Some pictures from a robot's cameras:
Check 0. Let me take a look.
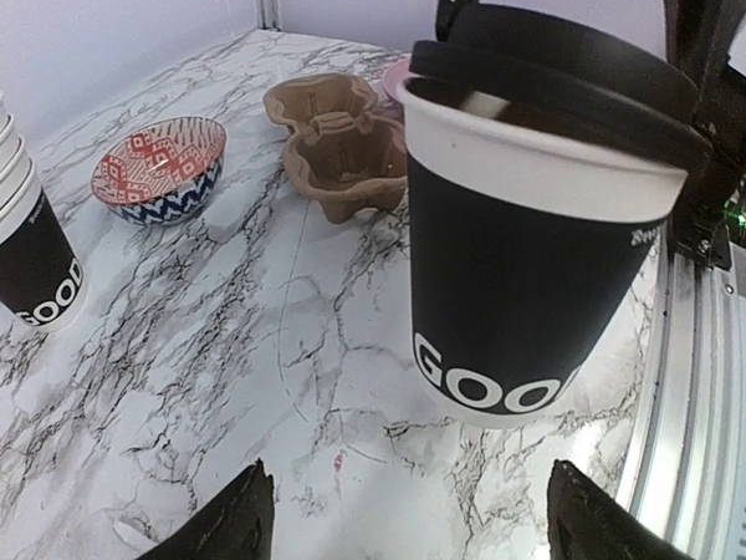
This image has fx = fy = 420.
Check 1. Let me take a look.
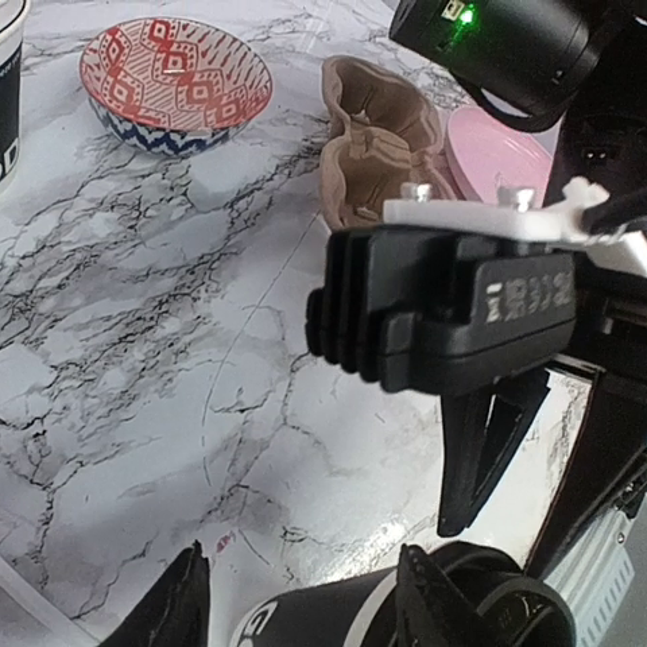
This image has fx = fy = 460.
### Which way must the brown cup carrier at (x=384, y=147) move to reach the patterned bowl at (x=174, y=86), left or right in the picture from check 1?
Left

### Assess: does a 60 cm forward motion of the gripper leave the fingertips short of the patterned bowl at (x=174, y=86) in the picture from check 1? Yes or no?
No

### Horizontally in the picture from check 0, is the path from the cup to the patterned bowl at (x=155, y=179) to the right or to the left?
Right

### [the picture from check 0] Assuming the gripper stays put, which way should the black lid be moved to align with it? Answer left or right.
Left

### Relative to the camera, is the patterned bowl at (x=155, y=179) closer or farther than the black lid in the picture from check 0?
Farther

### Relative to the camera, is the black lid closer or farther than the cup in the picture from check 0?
Closer

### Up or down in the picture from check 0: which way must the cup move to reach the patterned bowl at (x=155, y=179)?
Up

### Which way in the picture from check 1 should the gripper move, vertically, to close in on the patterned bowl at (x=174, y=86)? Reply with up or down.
Up

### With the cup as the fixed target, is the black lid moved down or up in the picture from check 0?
Down

